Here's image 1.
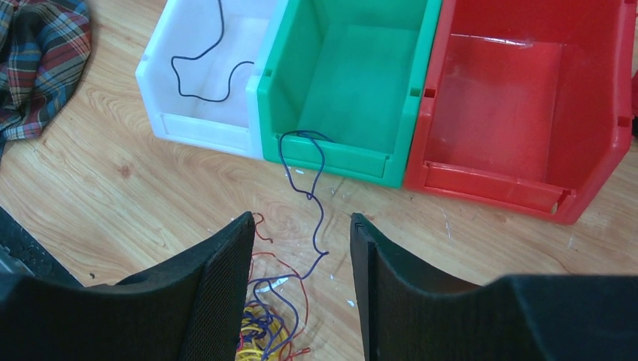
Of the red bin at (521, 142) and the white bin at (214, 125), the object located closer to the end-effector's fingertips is the white bin.
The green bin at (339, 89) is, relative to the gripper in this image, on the right.
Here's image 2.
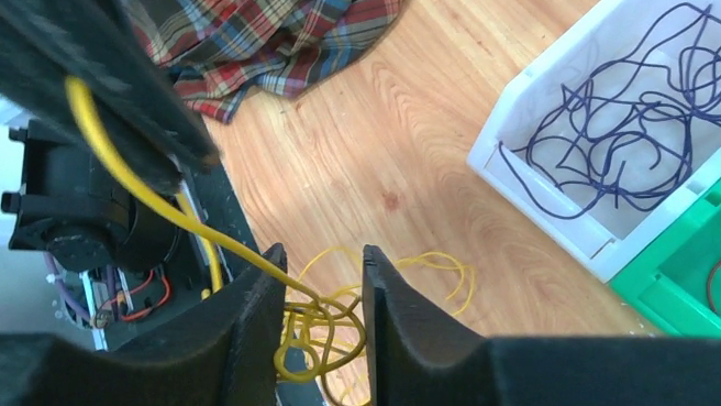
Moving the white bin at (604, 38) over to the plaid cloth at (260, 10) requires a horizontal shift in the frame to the left.
